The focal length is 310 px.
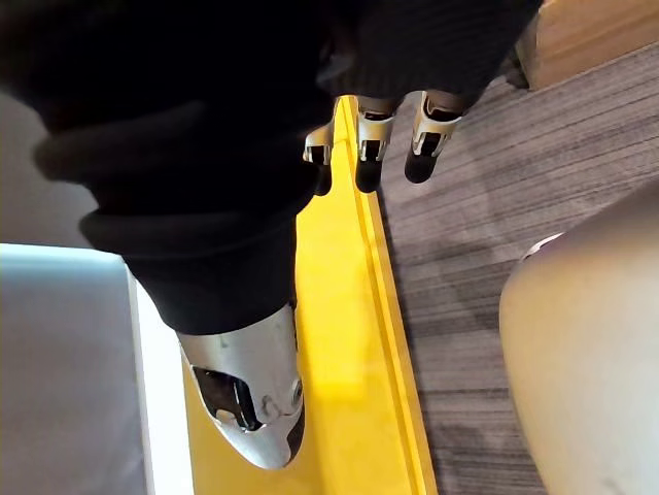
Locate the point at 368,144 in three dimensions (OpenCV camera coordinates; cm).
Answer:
(2.2, -5.5, 15.1)

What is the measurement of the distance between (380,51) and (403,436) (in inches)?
19.46

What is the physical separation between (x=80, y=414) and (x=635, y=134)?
1257mm

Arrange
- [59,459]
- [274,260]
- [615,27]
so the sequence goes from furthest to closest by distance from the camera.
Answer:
[59,459]
[615,27]
[274,260]

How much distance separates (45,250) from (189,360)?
0.992m

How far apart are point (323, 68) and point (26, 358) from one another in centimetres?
96.2

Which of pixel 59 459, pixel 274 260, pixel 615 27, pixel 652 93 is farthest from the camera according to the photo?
pixel 59 459

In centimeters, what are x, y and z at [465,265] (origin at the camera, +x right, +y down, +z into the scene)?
(27.8, 1.3, 60.4)

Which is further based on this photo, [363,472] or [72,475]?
[72,475]

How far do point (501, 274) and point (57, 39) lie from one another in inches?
25.56

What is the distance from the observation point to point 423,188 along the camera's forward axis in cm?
66.0

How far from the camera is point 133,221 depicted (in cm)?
4.9

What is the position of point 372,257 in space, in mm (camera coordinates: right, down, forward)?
(83, -3, 519)

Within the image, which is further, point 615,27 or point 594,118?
point 594,118

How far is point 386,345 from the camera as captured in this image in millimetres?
469

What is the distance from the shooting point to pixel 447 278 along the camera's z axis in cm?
61.9

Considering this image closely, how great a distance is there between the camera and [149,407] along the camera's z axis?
2.785ft

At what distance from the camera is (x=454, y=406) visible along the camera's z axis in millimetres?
589

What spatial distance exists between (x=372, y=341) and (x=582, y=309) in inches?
15.91

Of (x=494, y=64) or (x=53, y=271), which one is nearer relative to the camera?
(x=494, y=64)

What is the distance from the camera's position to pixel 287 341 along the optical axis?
7.3cm

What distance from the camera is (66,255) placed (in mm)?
827

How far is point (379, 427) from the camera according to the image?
446 mm
